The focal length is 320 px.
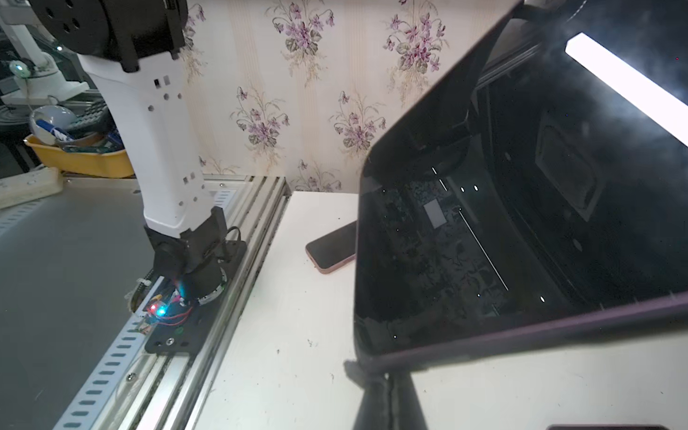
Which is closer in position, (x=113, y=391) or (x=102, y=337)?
(x=113, y=391)

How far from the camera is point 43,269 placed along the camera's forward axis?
1.962 feet

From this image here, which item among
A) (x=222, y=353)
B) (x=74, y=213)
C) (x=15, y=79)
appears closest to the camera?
(x=222, y=353)

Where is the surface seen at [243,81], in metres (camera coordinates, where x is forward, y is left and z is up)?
(0.665, 0.198, 0.255)

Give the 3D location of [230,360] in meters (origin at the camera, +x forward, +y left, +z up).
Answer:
(0.455, 0.146, -0.180)

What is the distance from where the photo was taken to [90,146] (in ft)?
2.484

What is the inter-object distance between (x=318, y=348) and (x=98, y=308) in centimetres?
33.8

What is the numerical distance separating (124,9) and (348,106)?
1.450 feet

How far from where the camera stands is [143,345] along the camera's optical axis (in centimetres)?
47.7

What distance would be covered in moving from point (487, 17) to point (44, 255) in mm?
871

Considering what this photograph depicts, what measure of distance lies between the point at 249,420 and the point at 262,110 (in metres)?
0.529

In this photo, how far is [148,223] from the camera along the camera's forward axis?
419 mm

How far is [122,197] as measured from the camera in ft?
2.432

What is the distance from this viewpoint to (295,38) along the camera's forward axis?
1.986ft

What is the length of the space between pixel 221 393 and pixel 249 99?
507 millimetres

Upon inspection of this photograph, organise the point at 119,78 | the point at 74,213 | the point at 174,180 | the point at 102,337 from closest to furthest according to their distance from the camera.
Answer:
the point at 119,78, the point at 174,180, the point at 102,337, the point at 74,213

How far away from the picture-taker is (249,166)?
0.779 m

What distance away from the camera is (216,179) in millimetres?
779

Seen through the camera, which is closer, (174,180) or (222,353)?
(174,180)

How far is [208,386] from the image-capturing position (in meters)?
0.433

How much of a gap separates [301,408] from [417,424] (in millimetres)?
377

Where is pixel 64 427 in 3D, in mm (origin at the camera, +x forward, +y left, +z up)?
(412, 307, -221)

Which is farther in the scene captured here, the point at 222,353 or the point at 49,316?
the point at 49,316
